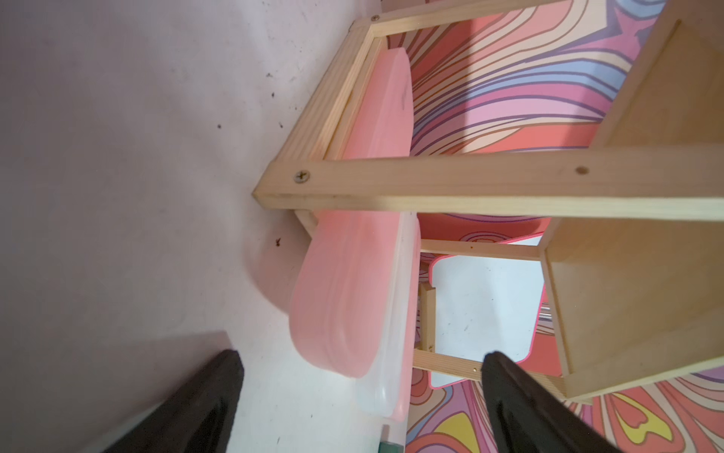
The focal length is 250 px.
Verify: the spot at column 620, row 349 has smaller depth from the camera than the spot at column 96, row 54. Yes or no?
No.
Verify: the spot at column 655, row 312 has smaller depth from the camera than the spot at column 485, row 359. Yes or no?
No.
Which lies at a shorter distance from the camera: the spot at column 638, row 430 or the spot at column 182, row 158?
spot at column 182, row 158
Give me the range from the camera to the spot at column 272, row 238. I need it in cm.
12.0
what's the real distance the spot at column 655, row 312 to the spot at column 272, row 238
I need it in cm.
24.3
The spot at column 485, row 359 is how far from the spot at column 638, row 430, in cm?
85.9
